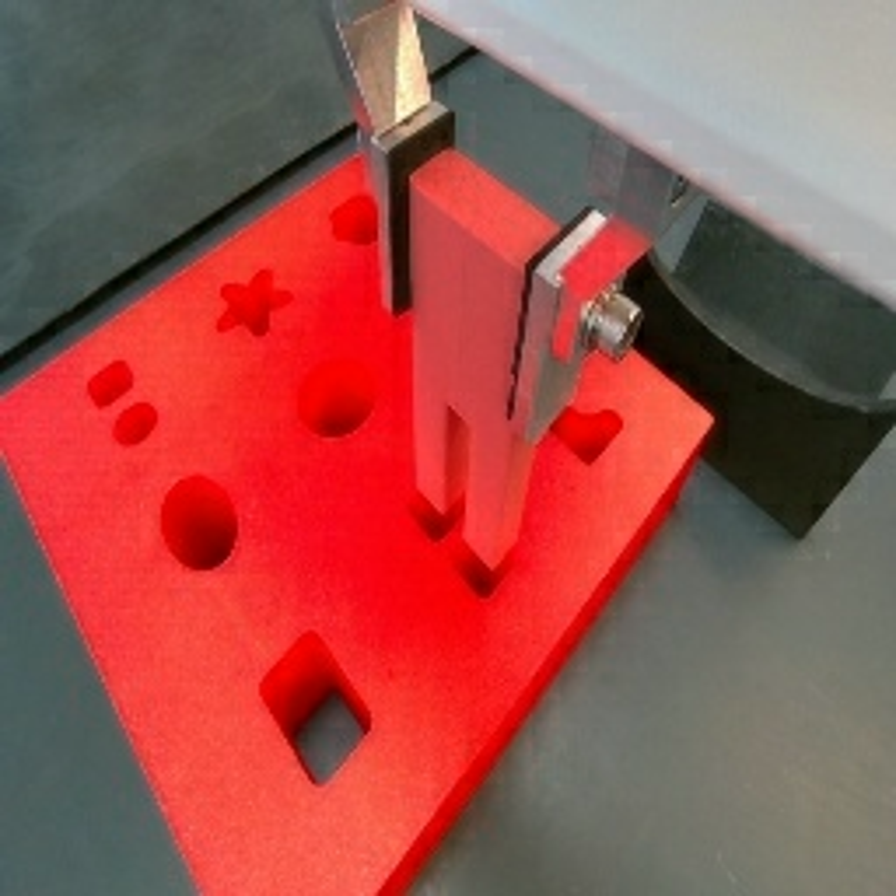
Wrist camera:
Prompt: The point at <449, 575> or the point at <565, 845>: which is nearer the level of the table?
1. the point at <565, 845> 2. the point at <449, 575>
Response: 1

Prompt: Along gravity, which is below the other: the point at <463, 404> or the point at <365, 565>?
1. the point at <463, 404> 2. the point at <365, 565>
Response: 2

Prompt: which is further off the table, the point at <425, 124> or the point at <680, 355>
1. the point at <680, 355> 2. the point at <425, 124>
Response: 2

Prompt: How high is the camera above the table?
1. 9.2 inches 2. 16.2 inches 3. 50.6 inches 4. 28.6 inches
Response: 1

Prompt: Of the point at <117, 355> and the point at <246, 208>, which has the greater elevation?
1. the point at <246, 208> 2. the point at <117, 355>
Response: 2

